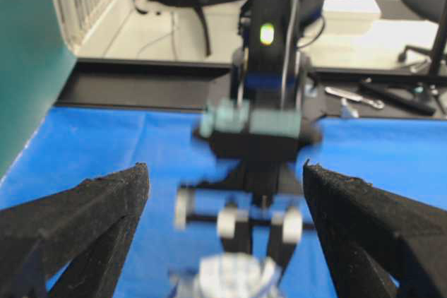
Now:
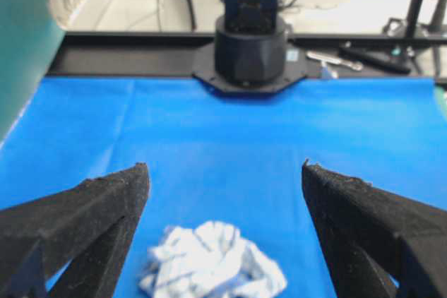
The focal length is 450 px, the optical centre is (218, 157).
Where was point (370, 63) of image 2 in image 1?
[392, 101]
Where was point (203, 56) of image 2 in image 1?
[218, 89]
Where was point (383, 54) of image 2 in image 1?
[406, 92]
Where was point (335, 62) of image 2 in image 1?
[355, 99]
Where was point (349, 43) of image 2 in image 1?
[369, 78]
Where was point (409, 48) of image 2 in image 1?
[432, 86]
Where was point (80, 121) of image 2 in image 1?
[88, 154]
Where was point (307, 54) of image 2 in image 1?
[326, 89]
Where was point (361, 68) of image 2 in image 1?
[382, 106]
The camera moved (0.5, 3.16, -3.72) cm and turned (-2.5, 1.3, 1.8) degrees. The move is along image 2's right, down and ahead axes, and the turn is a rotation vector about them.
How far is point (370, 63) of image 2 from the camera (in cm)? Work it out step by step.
Match in image 1: (392, 101)
Lens distortion: small
Corrected for the turn = (392, 101) rotated by (2.5, -1.3, -1.8) degrees = (379, 76)
Shift in y = 76 - 63 = 13 px
Pixels from centre = 76 - 157 = -81 px
Depth = (focal length * move down - pixels from centre * move ahead) / shift = (450 * 3.16 - (-81) * (-3.72)) / 13 = (1422 - 301.32) / 13 = 1120.68 / 13 = 86.2 cm
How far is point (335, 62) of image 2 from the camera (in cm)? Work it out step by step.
Match in image 1: (355, 99)
Lens distortion: small
Corrected for the turn = (355, 99) rotated by (2.5, -1.3, -1.8) degrees = (343, 75)
Shift in y = 75 - 62 = 13 px
Pixels from centre = 75 - 157 = -82 px
Depth = (focal length * move down - pixels from centre * move ahead) / shift = (450 * 3.16 - (-82) * (-3.72)) / 13 = (1422 - 305.04) / 13 = 1116.96 / 13 = 85.9 cm
